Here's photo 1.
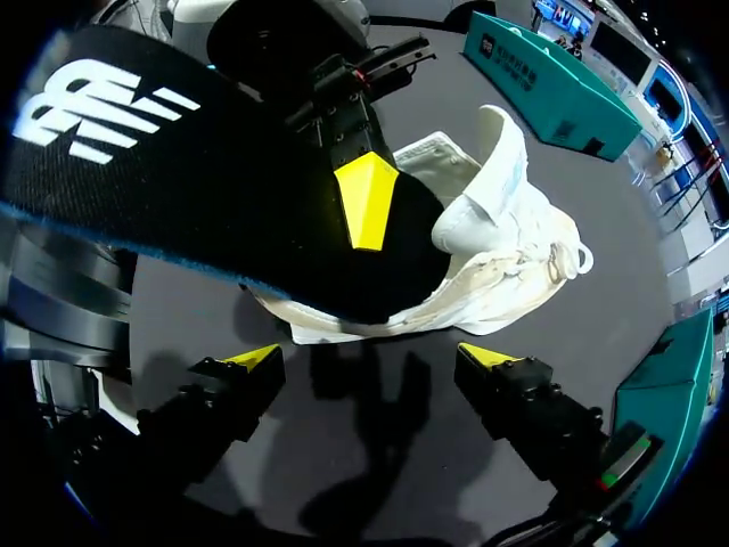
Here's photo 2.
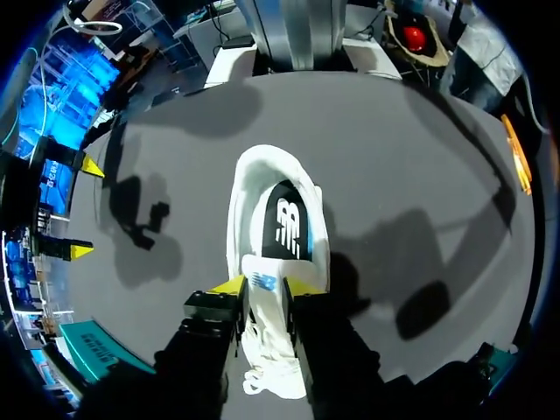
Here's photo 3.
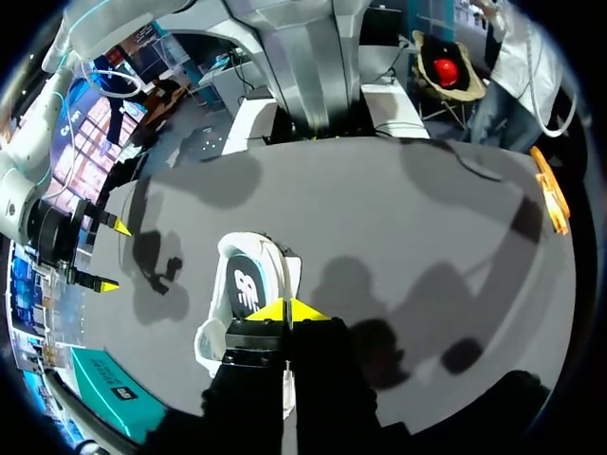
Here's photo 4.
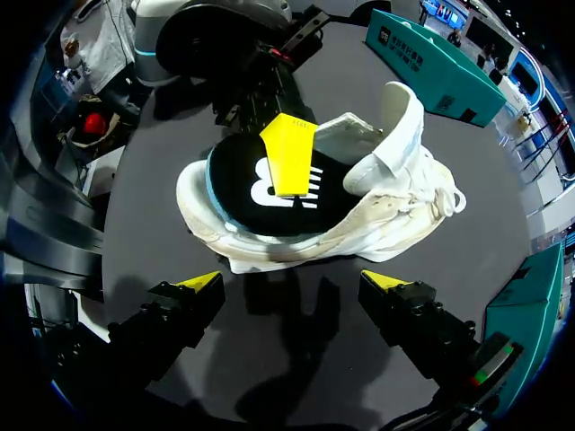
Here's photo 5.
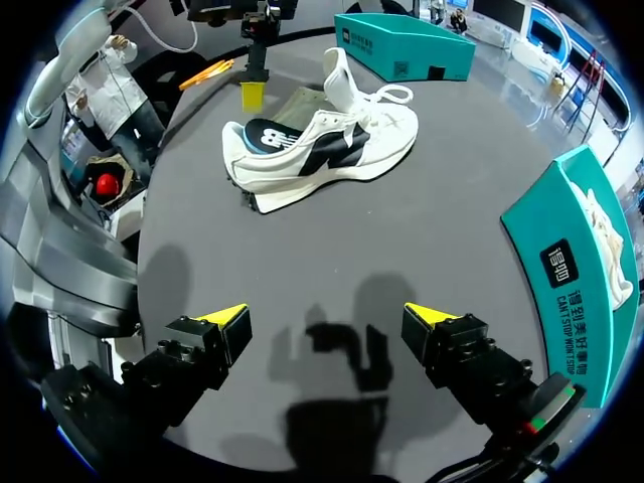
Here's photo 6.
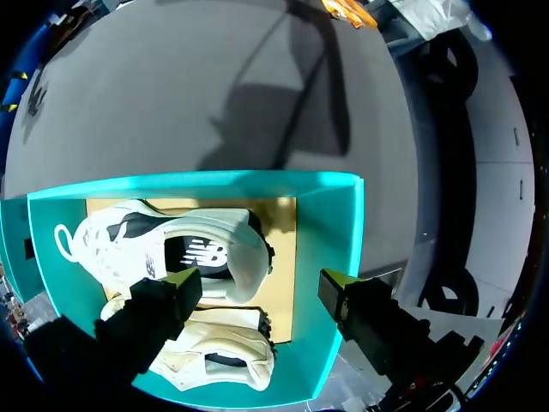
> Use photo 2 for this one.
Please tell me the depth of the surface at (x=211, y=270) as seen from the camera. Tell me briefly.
It's 0.238 m away.
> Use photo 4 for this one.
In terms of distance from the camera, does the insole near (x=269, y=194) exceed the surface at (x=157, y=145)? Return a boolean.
False
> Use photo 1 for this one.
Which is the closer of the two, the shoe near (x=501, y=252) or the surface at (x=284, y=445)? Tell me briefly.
It's the shoe near (x=501, y=252).
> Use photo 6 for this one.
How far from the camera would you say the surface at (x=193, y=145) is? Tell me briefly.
Depth: 0.224 m.
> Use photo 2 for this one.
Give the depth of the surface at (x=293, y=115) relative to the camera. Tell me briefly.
It's about 0.260 m away.
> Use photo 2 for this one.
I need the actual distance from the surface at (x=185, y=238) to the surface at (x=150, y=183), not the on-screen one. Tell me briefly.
About 0.142 m, straight-line.
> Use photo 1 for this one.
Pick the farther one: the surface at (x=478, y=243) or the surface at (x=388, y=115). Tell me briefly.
The surface at (x=388, y=115) is the more distant one.
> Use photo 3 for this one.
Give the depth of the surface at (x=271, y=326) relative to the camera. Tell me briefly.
It's roughly 0.084 m from the lens.
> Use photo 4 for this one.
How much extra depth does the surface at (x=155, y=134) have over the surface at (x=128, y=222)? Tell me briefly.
About 0.056 m.
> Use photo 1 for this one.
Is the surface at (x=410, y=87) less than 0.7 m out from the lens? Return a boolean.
True
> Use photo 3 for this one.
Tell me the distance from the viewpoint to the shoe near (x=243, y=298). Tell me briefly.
Estimated at 0.229 m.
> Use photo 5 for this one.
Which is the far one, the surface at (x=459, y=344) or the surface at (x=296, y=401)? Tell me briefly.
The farther one is the surface at (x=296, y=401).
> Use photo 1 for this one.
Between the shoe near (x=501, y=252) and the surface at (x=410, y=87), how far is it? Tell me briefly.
Approximately 0.362 m.
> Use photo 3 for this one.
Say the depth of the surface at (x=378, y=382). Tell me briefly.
That's 0.200 m.
